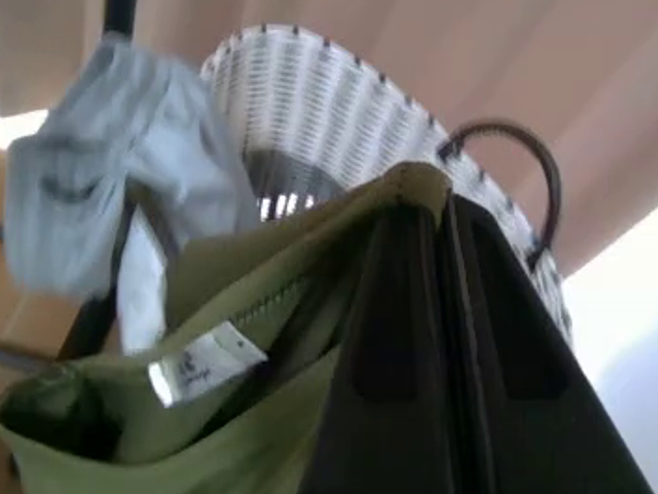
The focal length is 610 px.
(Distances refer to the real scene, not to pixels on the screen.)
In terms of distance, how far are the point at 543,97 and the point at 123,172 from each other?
682 mm

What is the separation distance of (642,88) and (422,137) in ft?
1.386

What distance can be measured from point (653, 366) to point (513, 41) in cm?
48.8

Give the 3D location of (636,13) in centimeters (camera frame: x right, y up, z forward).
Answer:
(39.1, 29.7, 72.5)

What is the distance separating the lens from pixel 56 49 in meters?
0.863

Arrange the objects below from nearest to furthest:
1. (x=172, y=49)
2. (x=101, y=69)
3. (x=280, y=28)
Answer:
(x=101, y=69)
(x=280, y=28)
(x=172, y=49)

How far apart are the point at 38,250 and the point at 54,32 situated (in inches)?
20.25

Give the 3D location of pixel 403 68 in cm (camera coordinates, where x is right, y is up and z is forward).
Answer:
(10.7, 25.4, 85.0)

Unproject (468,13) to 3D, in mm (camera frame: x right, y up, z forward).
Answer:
(183, 304, 770)

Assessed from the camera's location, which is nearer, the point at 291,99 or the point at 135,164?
the point at 135,164

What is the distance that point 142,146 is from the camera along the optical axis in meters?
0.376

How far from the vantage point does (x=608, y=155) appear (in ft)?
2.868

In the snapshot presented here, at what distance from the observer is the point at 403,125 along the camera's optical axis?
580mm

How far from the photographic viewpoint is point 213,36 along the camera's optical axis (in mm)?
829

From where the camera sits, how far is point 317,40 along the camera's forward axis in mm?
590

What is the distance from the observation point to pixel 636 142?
0.834 metres

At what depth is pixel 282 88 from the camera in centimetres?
63.6

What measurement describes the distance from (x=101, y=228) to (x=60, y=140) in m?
0.056

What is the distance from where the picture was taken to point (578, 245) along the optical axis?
3.299 feet

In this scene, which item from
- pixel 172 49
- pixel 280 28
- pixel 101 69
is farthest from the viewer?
pixel 172 49

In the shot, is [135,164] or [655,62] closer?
[135,164]

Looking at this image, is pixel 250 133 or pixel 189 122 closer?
pixel 189 122

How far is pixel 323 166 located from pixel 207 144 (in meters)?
0.294
